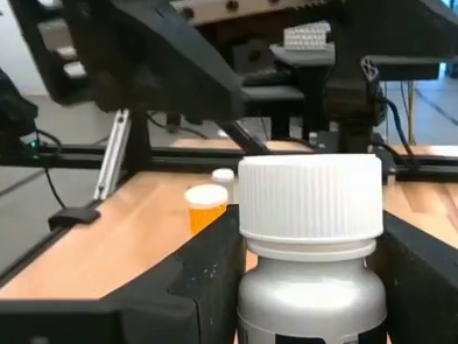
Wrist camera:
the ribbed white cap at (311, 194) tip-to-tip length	3.1 cm
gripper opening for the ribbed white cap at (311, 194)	1.9 cm
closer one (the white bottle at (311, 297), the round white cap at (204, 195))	the white bottle
